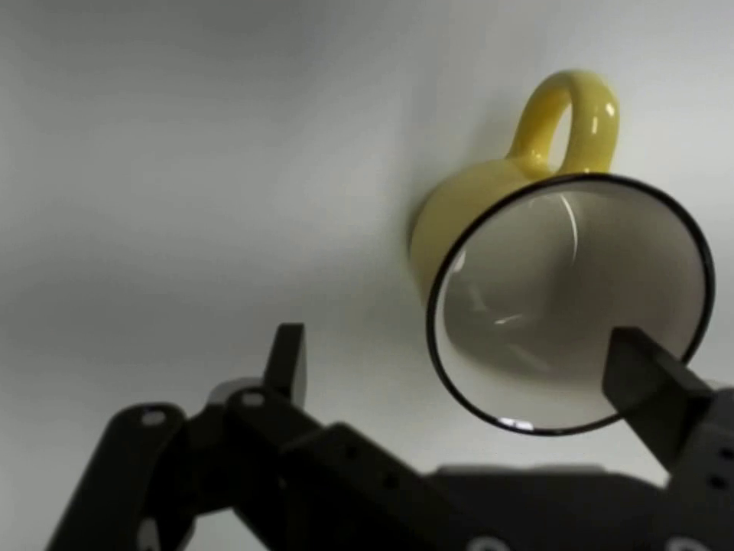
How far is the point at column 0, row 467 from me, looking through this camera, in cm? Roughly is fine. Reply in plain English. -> The point at column 0, row 467 sits 29cm from the camera.
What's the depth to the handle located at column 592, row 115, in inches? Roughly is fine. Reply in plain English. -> From the viewpoint of this photo, the handle located at column 592, row 115 is 7in away.
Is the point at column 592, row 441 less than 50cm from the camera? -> yes
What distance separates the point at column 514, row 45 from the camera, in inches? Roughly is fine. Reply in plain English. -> The distance between the lens and the point at column 514, row 45 is 10in.
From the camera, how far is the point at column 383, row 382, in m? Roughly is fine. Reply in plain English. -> From the lens, the point at column 383, row 382 is about 0.29m away.
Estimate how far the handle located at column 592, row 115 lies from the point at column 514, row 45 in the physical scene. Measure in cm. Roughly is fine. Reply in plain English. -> Going straight from the point at column 514, row 45 to the handle located at column 592, row 115 covers 7cm.
